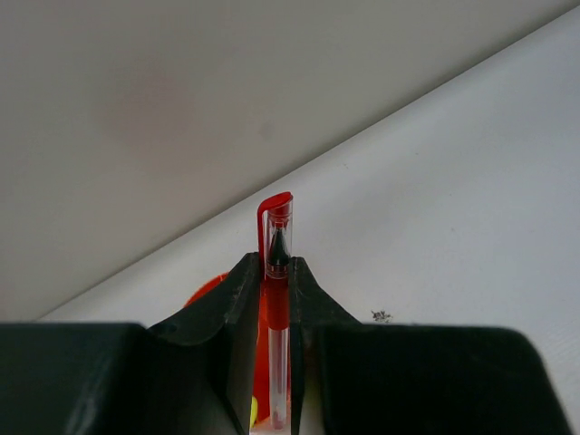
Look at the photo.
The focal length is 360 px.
The range from the camera to the spot at pixel [73, 204] is 42.1 centimeters.
The range from the camera to the spot at pixel [23, 252] is 43.6 centimeters.
The range from the camera to the spot at pixel [337, 120] is 52.4 centimeters.
The range from the camera to the spot at pixel [167, 173] is 45.2 centimeters.
The range from the camera to the spot at pixel [267, 274] is 14.1 centimeters.
The range from the camera to the spot at pixel [201, 275] is 49.8 centimeters.
The estimated depth of the spot at pixel [265, 237] from the camera is 14.1 centimeters.
